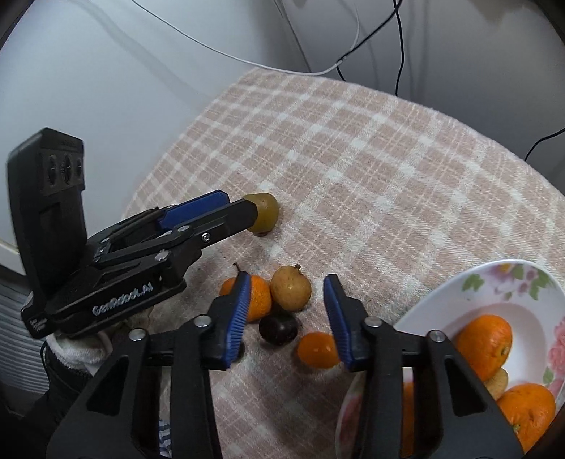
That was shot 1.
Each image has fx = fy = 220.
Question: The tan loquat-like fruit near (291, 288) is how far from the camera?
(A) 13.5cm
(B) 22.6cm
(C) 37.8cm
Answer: A

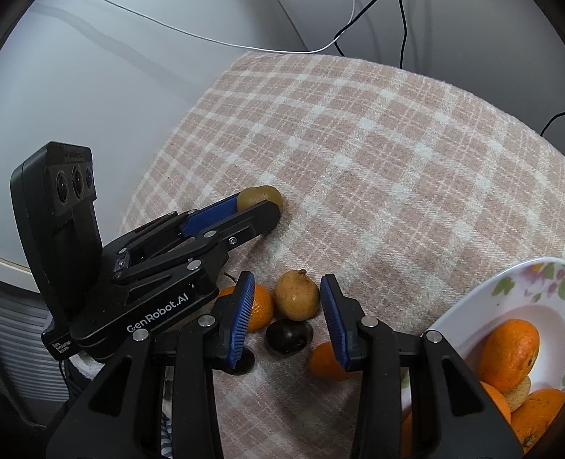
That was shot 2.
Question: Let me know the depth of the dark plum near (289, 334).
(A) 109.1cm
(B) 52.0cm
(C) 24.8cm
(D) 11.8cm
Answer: D

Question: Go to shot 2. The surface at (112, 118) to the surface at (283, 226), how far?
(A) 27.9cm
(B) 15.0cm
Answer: A

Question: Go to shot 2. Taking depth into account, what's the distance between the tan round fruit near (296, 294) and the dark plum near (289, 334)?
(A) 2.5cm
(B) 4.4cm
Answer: A

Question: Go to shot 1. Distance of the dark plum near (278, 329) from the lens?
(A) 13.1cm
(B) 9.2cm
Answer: A

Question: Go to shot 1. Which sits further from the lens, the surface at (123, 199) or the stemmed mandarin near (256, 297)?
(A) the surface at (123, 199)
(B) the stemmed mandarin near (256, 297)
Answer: A

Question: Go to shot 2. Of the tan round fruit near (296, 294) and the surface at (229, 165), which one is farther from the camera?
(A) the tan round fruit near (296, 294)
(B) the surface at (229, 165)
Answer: B

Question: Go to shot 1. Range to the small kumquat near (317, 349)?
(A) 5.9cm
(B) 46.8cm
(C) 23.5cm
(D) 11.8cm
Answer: D

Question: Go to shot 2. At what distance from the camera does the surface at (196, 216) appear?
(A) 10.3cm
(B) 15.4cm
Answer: B

